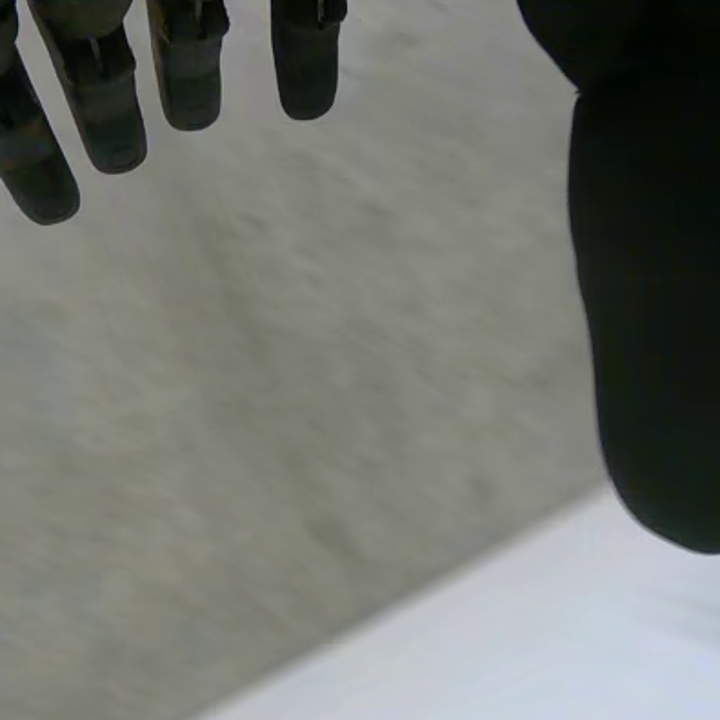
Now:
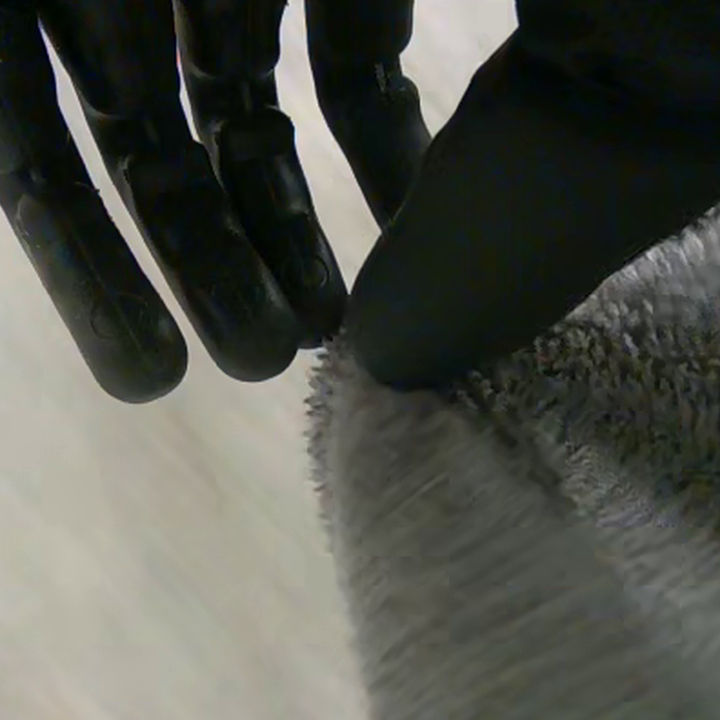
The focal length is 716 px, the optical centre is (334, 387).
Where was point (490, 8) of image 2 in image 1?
out of view
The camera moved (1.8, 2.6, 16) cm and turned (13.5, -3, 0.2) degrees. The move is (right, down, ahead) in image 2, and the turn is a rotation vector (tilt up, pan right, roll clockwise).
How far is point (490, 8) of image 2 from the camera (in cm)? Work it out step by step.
Match in image 1: out of view, so can't triangulate
Depth by eye ≈ 78.3 cm
